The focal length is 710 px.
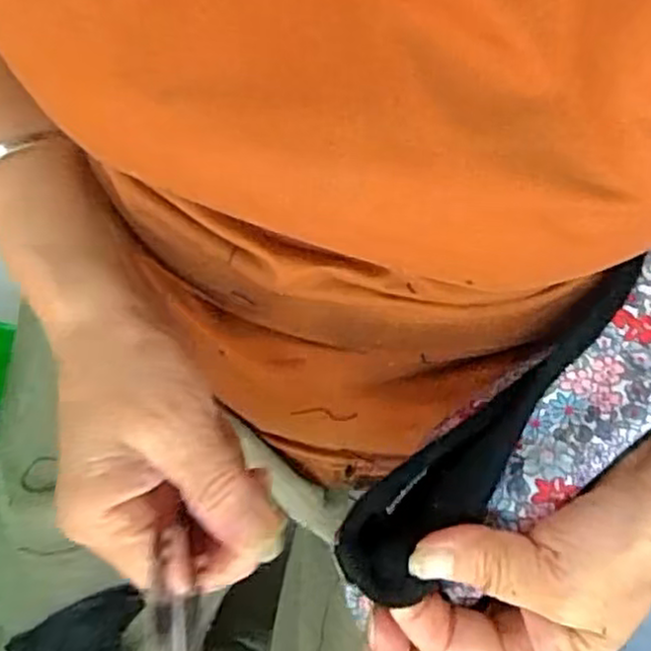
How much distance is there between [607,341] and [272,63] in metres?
0.150

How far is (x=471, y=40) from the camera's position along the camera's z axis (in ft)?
0.575

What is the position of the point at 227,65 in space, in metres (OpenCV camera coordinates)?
(-0.026, -0.073, 0.202)

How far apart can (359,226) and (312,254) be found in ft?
0.118

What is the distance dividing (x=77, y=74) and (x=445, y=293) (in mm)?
134

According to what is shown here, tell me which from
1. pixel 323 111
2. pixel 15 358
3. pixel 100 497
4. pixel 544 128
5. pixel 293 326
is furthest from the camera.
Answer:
pixel 15 358

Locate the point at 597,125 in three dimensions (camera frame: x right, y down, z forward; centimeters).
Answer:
(7.0, -5.2, 17.0)

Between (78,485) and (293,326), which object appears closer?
(78,485)

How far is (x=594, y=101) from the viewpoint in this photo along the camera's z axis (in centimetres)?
16.8

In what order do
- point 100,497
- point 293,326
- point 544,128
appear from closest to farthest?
1. point 544,128
2. point 100,497
3. point 293,326

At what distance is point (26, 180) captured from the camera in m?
0.293

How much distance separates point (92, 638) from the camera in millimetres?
395

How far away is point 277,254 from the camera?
0.819 ft

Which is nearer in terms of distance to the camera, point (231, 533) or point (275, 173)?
point (275, 173)

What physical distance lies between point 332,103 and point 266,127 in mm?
21

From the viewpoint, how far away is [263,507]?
0.255 meters

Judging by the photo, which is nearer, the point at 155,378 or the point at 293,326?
the point at 155,378

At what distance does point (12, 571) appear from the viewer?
40.1 cm

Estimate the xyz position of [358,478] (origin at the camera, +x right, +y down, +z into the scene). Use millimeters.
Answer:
(21, 84, 408)

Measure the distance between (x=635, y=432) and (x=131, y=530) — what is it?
0.564 feet

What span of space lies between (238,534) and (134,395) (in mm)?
58

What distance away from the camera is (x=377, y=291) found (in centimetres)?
25.8

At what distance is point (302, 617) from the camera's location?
0.433 metres
